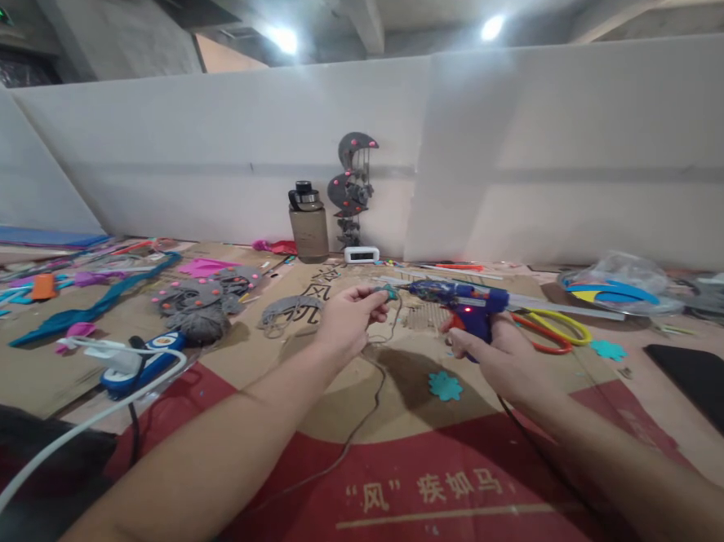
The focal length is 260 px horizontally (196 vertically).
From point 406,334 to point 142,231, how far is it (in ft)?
2.962

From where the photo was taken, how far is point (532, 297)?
50.7cm

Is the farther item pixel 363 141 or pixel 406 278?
pixel 406 278

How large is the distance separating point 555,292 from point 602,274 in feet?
0.321

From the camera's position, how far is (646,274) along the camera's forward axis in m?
0.493

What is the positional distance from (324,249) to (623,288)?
593 millimetres

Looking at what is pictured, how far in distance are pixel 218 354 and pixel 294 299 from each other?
0.166m

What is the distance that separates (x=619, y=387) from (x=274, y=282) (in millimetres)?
584

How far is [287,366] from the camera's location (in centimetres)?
25.4

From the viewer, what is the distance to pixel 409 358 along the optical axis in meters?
0.372

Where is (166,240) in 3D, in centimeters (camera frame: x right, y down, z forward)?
(-59.8, -12.2, 76.1)

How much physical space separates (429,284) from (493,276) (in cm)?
36.3

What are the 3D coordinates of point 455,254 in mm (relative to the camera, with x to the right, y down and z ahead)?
(230, -55, 649)

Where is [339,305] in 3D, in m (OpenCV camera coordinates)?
(-0.027, 0.054, 0.308)

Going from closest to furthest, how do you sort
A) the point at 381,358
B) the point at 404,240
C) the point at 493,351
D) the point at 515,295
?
the point at 493,351, the point at 381,358, the point at 515,295, the point at 404,240

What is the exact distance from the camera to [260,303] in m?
0.484

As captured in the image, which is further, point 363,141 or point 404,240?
point 404,240

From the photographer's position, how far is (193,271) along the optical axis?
0.586m

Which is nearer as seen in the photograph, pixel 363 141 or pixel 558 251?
pixel 363 141

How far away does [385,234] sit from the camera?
24.60 inches

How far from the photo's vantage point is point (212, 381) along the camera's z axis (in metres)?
0.328

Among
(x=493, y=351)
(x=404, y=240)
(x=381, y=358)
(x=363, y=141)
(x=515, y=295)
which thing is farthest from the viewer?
(x=404, y=240)

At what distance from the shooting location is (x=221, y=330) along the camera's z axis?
38.4cm
